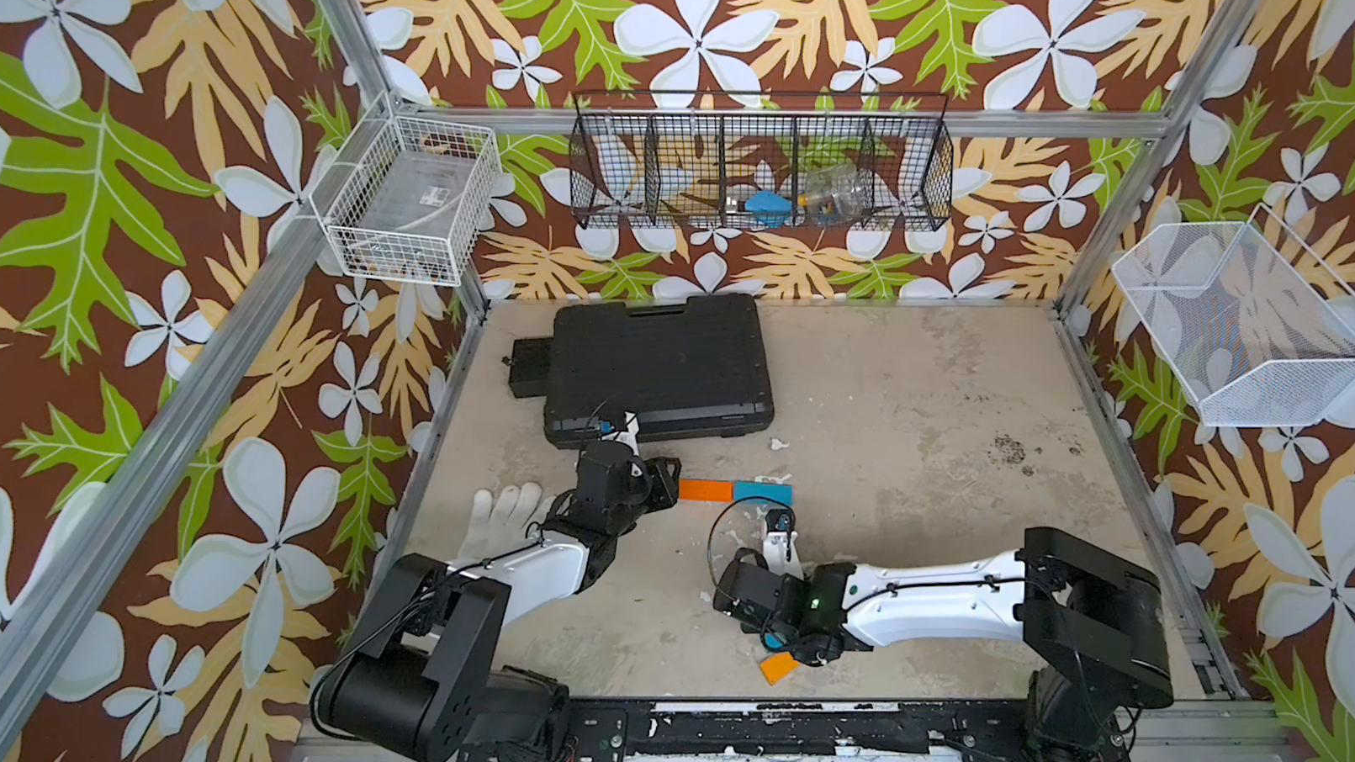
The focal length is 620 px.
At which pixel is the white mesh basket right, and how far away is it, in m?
(1254, 333), 0.812 m
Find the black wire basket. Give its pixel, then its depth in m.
(664, 158), 0.985 m
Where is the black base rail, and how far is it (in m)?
(589, 739), 0.752 m
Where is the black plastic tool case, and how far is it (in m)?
(700, 367), 1.032 m
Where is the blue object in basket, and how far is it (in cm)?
(771, 209), 96.1 cm
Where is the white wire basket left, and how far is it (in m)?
(407, 203), 0.864 m
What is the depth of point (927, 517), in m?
0.951
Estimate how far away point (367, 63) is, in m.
0.869
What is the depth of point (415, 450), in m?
1.055
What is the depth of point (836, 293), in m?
1.271
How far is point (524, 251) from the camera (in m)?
1.174
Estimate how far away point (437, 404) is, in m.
1.126
